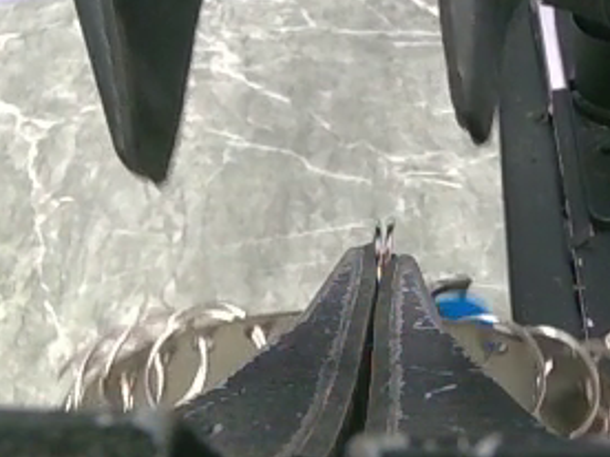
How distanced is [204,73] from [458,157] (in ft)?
0.705

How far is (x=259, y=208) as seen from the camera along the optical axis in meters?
0.524

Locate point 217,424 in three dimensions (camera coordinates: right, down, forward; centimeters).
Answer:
(-0.7, 1.7, 7.9)

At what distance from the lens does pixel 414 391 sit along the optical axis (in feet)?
0.285

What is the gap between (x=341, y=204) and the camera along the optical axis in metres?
0.508

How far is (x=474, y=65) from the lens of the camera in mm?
147

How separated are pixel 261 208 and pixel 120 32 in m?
0.354

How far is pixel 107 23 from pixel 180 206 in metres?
0.379

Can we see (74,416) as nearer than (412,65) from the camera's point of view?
Yes

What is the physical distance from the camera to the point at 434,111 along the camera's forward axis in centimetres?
54.0

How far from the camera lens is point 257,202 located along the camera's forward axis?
20.75 inches

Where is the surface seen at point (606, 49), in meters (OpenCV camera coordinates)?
(0.161, -0.095, 0.440)

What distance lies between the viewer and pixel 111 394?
45.7 cm

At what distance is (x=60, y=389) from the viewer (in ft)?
1.558

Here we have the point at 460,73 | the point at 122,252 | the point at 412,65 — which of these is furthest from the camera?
the point at 412,65

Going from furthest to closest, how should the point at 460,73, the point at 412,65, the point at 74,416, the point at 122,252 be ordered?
the point at 412,65 > the point at 122,252 > the point at 460,73 > the point at 74,416

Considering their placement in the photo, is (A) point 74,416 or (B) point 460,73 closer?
(A) point 74,416

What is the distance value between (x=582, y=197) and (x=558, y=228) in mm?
21

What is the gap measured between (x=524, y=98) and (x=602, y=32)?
99mm

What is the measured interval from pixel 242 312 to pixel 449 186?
0.447ft

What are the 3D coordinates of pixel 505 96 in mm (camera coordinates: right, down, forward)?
(129, -85, 541)

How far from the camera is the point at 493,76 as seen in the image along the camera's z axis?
150 millimetres
